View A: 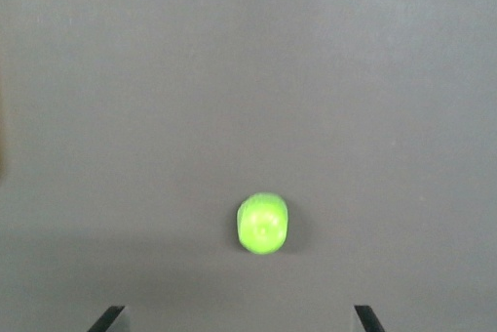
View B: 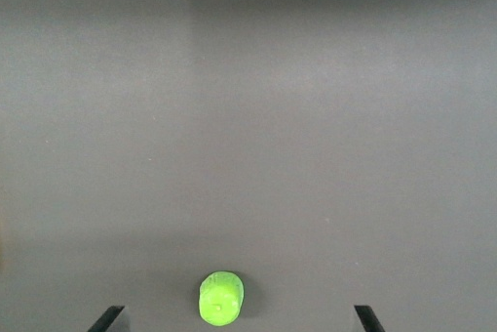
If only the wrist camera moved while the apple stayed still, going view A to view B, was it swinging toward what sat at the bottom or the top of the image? The top.
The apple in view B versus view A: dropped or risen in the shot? Dropped.
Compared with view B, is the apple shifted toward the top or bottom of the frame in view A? Top.
